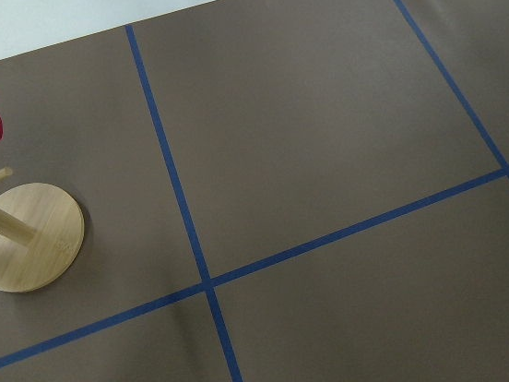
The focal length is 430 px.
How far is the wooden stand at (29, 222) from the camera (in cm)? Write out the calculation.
True size ≈ 12.7 cm
Edges: (29, 184), (29, 291)
Size in the image = 291 − 184 = 107 px
Distance from the camera = focal length × true size / size in the image = 430 × 12.7 / 107 = 51.0 cm
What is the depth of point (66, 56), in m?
0.612
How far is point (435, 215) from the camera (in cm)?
52.1
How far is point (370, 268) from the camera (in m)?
0.494
